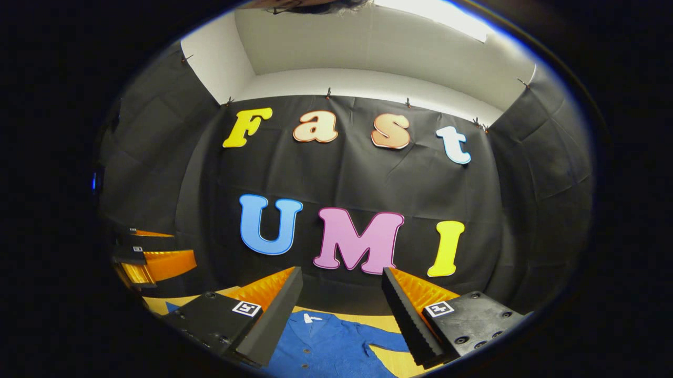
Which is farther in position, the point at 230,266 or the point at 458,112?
the point at 458,112

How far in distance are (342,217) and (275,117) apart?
97.1 centimetres

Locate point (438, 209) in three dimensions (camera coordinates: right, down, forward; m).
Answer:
(0.570, 0.108, 0.822)

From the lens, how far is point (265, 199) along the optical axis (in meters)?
0.908

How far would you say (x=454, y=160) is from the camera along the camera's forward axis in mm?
924

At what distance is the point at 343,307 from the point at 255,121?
5.055 feet

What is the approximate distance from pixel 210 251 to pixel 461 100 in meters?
3.571

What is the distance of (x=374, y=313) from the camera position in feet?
2.163

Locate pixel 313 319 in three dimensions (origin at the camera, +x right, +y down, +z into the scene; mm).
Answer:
(-123, 725, 610)

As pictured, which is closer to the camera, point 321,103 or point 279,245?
point 279,245

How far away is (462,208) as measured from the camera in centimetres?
80.2

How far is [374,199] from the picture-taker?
873 millimetres

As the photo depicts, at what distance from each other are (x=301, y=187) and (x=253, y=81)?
8.772 feet

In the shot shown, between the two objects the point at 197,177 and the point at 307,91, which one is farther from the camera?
the point at 307,91

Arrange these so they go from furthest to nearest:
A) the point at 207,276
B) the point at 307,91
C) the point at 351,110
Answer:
the point at 307,91, the point at 351,110, the point at 207,276

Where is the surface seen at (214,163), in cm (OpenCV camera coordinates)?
(-94.6, -26.1, 102.0)

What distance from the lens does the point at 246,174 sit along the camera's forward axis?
0.960 metres

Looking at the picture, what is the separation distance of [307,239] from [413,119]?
3.885 ft

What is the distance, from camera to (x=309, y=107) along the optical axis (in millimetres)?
1126

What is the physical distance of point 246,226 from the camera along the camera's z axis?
865 mm

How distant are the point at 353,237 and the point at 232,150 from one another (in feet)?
3.534

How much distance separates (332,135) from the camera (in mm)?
1019

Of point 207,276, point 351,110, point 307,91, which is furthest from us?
point 307,91
